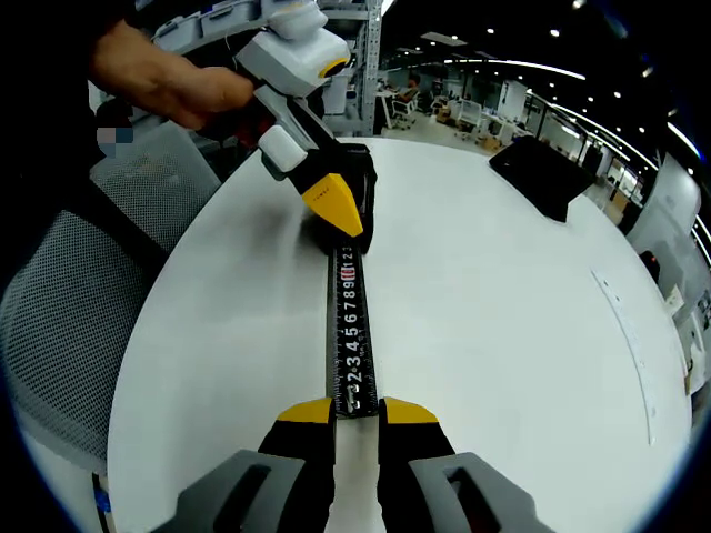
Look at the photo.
the tape measure grip opening (m):
0.026
